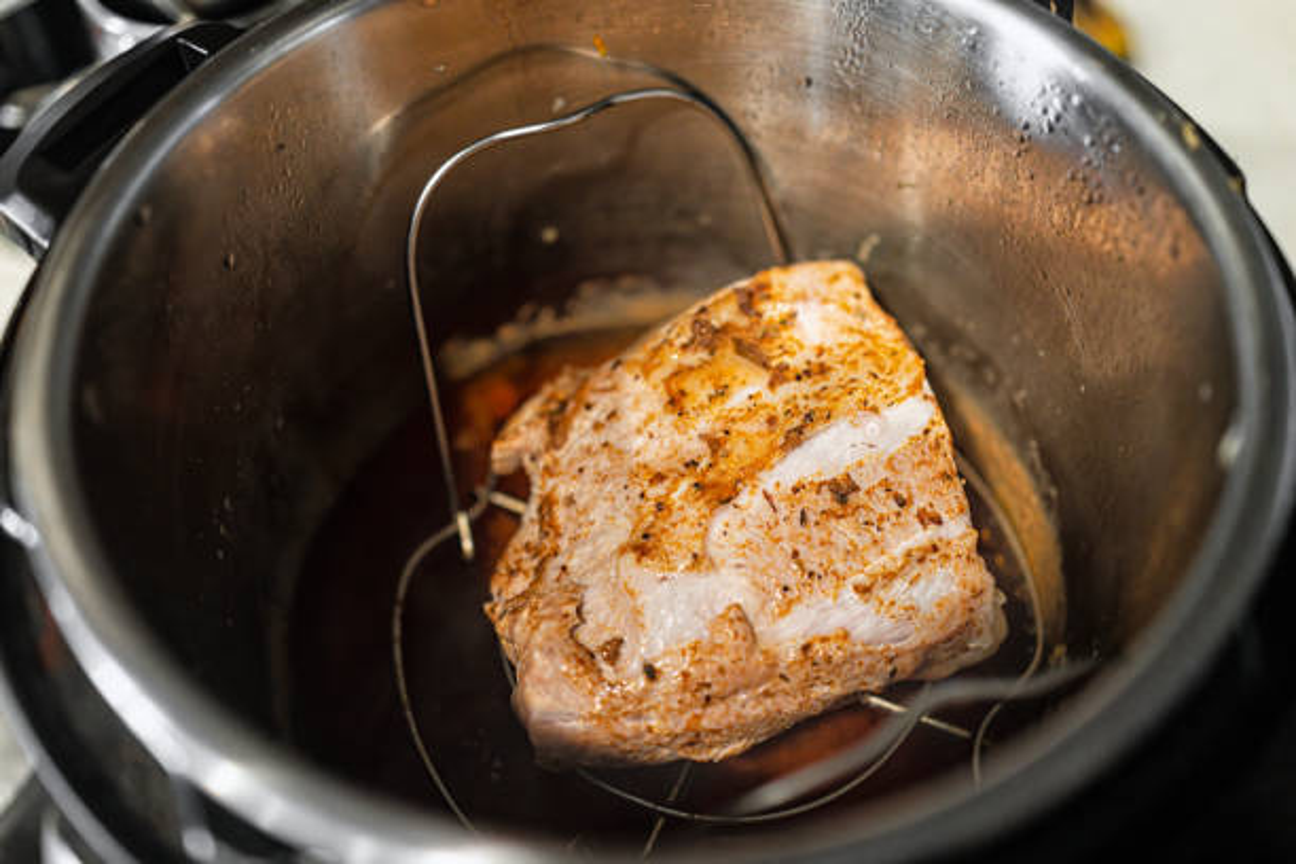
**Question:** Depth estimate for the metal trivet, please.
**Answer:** 0.352m

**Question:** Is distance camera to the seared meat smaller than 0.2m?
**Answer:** no

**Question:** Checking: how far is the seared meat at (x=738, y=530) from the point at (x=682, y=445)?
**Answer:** 0.026m

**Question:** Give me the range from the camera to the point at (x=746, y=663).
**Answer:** 0.320m

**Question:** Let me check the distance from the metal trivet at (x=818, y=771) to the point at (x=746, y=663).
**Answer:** 0.047m

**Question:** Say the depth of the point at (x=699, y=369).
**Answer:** 0.352m

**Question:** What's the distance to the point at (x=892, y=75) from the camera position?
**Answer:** 0.362m

